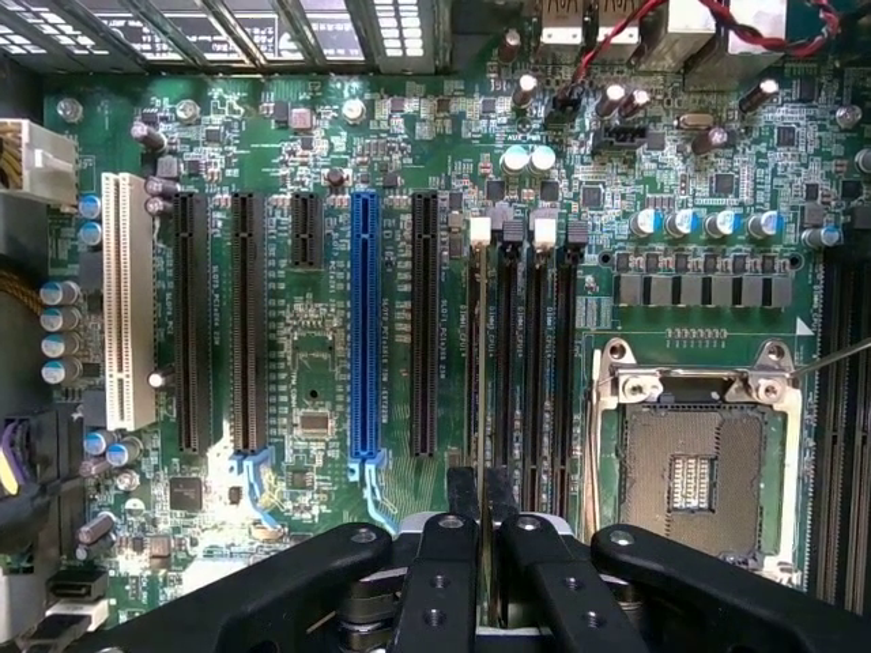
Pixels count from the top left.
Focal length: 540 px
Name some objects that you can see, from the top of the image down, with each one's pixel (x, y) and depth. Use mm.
- white plastic connector: [38, 163], 166 mm
- white plastic connector: [479, 226], 171 mm
- white plastic connector: [545, 229], 170 mm
- white plastic connector: [128, 249], 173 mm
- green motherboard: [368, 289], 178 mm
- white plastic connector: [202, 573], 194 mm
- white plastic connector: [97, 612], 190 mm

